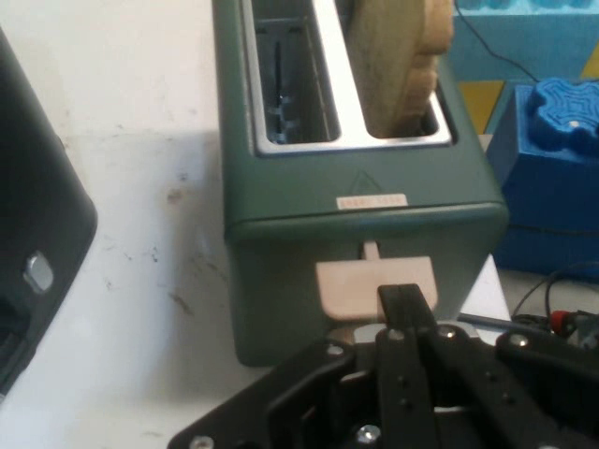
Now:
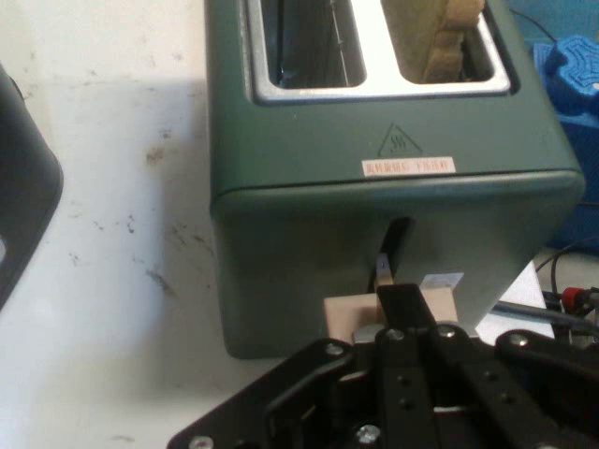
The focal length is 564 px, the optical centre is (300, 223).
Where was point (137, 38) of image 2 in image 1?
[157, 96]
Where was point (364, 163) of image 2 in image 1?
[338, 199]
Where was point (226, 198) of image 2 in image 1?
[236, 228]
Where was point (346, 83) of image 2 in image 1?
[327, 138]
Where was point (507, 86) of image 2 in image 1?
[449, 139]
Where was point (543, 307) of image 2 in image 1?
[510, 320]
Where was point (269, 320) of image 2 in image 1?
[271, 328]
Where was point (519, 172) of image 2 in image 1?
[456, 204]
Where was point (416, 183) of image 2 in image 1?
[377, 214]
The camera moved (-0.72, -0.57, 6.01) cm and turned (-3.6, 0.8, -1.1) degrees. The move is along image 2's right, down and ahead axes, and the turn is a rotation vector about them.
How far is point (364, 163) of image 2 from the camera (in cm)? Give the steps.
In image 1: (338, 199)
Lens distortion: small
With the camera's turn undone = (338, 199) rotated by (3.6, -0.8, 1.1) degrees = (331, 164)
Shift in x = 331 − 364 = -33 px
Pixels from centre = 331 − 300 = 31 px
Depth = (focal length × move right − pixels from centre × move ahead) ÷ shift = (564 × (-0.72) − 31 × 6.01) ÷ (-33) = (-406.08 − 186.31) ÷ (-33) = -592.39 ÷ (-33) = 18.0 cm
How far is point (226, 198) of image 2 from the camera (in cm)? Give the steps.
In image 1: (236, 228)
Lens distortion: small
With the camera's turn undone = (236, 228) rotated by (3.6, -0.8, 1.1) degrees = (228, 191)
Shift in y = 191 − 198 = -7 px, too small to triangulate
Depth by eye ≈ 17.9 cm
